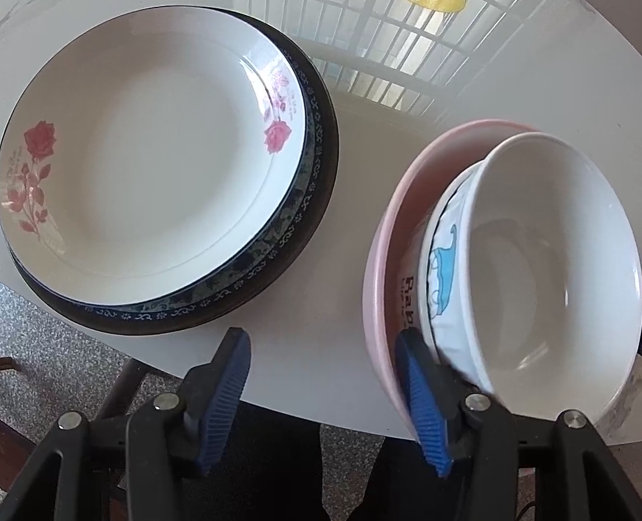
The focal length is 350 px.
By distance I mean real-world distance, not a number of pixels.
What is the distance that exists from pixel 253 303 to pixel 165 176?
80 millimetres

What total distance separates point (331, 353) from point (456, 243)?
4.23 inches

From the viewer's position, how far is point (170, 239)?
0.509 feet

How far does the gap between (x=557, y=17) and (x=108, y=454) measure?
0.578 m

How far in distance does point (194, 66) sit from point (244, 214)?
99mm

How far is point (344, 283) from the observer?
0.183 m

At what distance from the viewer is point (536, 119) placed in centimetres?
23.5

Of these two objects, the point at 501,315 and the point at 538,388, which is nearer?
the point at 538,388

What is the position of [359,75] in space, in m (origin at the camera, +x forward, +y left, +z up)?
(0.207, -0.026, 0.125)

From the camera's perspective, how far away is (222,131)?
0.168m

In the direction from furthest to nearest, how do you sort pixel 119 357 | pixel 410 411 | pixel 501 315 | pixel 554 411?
pixel 119 357, pixel 501 315, pixel 554 411, pixel 410 411

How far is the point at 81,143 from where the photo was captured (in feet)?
0.497

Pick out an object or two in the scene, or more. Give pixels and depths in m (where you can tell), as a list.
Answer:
- white bowl (540, 260): 0.153 m
- pink bowl (395, 249)
- white rose-patterned plate (132, 154): 0.158 m
- counter (439, 42): 0.228 m
- dark blue-rimmed plate (311, 215): 0.159 m

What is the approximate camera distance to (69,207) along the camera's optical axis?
14.5 cm

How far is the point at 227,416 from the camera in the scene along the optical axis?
0.088m

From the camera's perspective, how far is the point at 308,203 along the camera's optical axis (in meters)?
0.159

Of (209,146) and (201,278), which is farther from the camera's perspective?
(209,146)

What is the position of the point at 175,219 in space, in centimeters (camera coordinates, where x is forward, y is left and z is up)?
(15.9, 7.2, 2.0)
